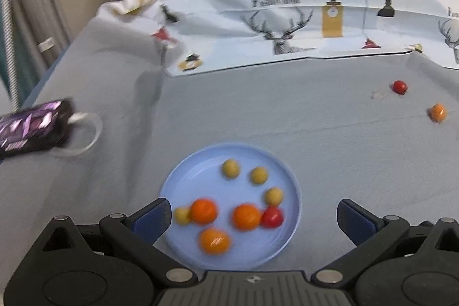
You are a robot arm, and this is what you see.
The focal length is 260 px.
If things can only be pushed rightward in the camera's view, which of the phone at 40,127 or the small orange at 203,209 should be pushed to widen the gap between them?
=> the small orange
From the camera's perspective, is 'to the right of the phone at 40,127' a wrong description of where the red cherry tomato at 271,218 is?
=> no
Printing this photo line by line beginning at the top, would the small orange at 203,209 start printing earlier than the phone at 40,127?
=> no
